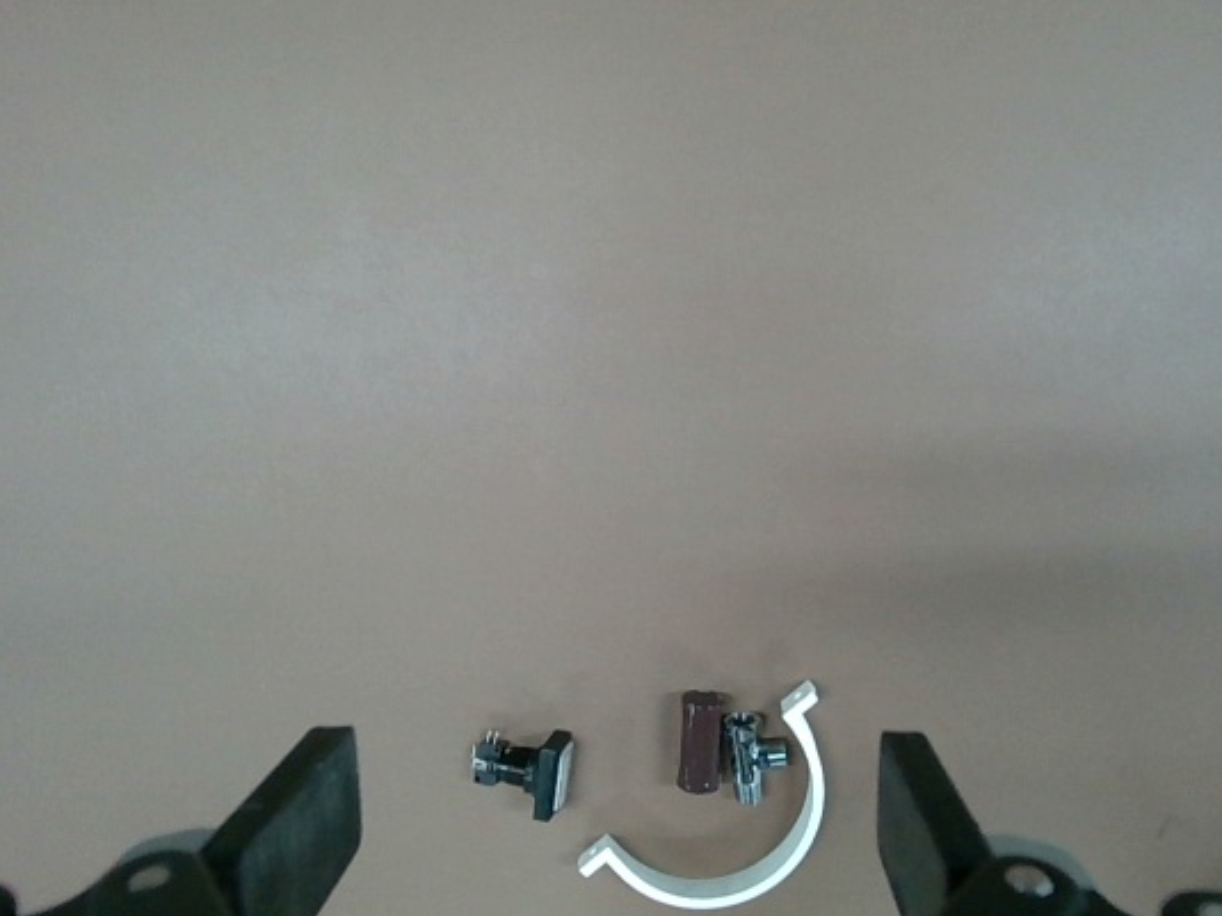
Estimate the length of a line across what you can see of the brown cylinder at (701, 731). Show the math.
True span ≈ 6.5 cm
Endpoints: (700, 794), (703, 693)
Span in pixels = √((703 − 700)² + (794 − 693)²) = 101 px
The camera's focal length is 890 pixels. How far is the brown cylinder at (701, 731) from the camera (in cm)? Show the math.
Distance = focal length × true span / span in pixels = 890 × 6.5 / 101 = 57.3 cm
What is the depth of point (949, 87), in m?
0.570
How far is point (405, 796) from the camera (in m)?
0.605
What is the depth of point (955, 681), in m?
0.600
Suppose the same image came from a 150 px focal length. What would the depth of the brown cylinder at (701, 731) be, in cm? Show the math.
Distance = focal length × true span / span in pixels = 150 × 6.5 / 101 = 9.7 cm
